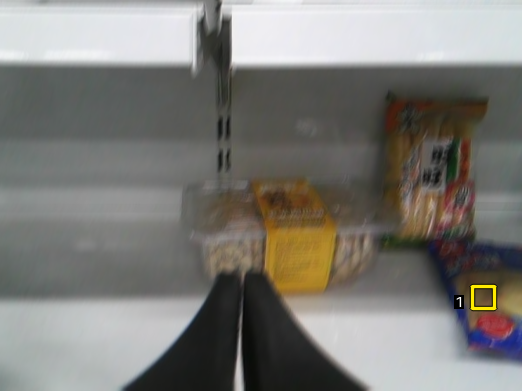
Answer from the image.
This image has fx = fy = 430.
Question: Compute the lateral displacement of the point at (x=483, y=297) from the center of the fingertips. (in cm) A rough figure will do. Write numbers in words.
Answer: Right by twenty-four centimetres.

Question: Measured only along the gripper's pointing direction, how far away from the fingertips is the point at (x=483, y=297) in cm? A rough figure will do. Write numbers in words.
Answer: Twenty-six centimetres.

